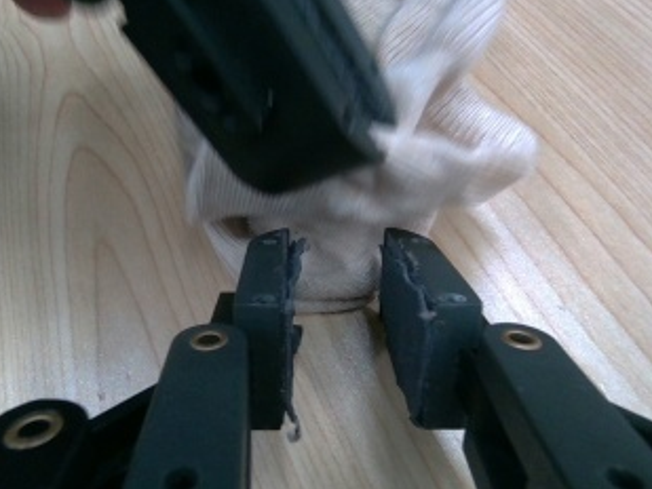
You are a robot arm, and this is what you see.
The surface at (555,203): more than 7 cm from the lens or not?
yep

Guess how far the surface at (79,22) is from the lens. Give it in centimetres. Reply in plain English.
The distance from the camera to the surface at (79,22) is 17.6 cm.

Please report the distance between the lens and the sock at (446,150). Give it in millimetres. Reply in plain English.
From where the picture was taken, the sock at (446,150) is about 86 mm away.

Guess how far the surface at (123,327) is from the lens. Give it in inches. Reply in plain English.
In camera coordinates, the surface at (123,327) has a depth of 4.5 in.

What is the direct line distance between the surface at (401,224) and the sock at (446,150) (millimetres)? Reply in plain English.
In the real scene, the surface at (401,224) and the sock at (446,150) are separated by 18 mm, point to point.

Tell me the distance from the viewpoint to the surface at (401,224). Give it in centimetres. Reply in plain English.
Along the camera's viewing axis, the surface at (401,224) is 9.7 cm out.

